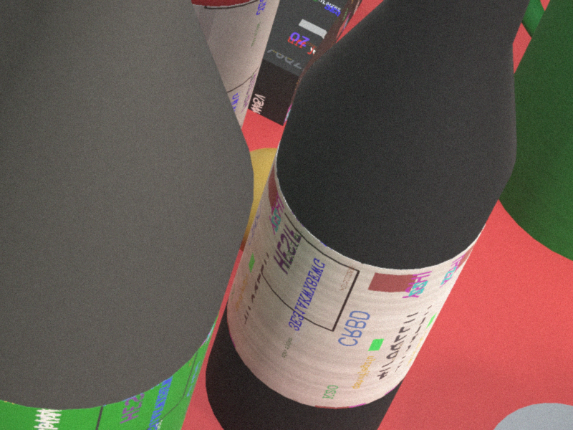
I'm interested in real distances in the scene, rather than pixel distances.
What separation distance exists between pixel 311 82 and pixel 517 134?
0.18 m

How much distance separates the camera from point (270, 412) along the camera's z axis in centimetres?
50.2

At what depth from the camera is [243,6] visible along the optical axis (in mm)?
501

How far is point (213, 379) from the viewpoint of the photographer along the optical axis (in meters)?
0.52

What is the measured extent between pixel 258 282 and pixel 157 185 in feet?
0.53

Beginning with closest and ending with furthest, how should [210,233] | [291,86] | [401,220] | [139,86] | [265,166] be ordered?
[139,86] → [210,233] → [401,220] → [265,166] → [291,86]

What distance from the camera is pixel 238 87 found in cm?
53.8

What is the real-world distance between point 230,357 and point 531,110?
0.480ft

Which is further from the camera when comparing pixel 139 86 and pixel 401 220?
pixel 401 220

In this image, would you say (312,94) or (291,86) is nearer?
(312,94)

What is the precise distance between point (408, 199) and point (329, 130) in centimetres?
2.6

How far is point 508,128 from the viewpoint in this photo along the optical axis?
416 millimetres

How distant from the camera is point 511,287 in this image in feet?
1.92

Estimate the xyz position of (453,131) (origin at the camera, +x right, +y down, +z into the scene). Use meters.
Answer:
(0.040, -0.020, 0.402)

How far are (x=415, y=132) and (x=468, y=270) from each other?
0.623 ft

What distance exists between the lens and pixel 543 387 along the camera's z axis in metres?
0.56

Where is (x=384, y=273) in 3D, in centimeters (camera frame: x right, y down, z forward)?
(2.6, 1.5, 43.5)

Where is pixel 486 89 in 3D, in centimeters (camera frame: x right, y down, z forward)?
(4.8, -3.0, 39.8)

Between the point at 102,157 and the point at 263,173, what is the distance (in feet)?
0.79

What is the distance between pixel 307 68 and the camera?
592mm

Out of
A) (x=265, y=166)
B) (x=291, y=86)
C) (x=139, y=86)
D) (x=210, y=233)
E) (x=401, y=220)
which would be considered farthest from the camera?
(x=291, y=86)

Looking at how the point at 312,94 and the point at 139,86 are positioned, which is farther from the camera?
the point at 312,94

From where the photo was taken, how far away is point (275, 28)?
0.59 metres
